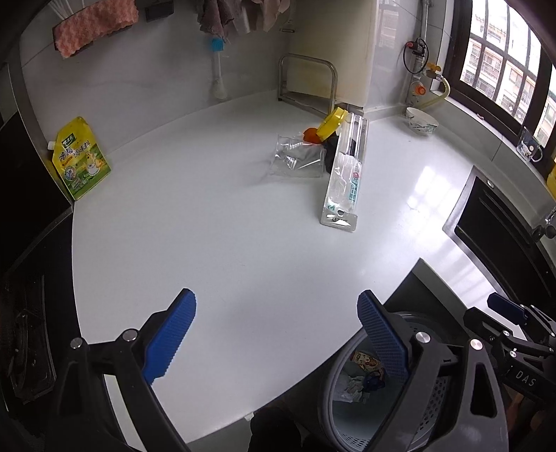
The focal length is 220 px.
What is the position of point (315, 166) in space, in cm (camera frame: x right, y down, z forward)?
(6.9, -10.8, 37.9)

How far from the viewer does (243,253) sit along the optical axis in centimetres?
27.4

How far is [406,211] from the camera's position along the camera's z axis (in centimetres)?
32.6

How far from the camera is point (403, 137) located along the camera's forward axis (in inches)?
19.70

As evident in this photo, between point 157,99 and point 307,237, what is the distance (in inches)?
18.75

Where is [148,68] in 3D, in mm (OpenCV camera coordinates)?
(-295, -365, 326)

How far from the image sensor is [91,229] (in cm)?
29.4

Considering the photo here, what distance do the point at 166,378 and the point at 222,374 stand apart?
69mm

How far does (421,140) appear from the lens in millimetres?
506

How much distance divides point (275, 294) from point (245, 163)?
10.10 inches

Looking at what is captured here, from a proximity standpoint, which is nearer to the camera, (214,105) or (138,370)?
(138,370)

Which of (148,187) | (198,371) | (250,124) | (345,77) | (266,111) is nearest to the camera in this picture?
(198,371)

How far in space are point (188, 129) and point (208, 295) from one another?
1.487 feet

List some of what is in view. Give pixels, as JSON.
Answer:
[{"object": "green pouch", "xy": [79, 158]}, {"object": "yellow ring", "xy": [331, 123]}, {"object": "long clear blister pack", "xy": [343, 179]}]

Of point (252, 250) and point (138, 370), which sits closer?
point (138, 370)

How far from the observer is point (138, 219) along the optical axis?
30.9 cm

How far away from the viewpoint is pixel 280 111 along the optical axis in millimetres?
550

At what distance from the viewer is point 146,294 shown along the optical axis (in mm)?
231
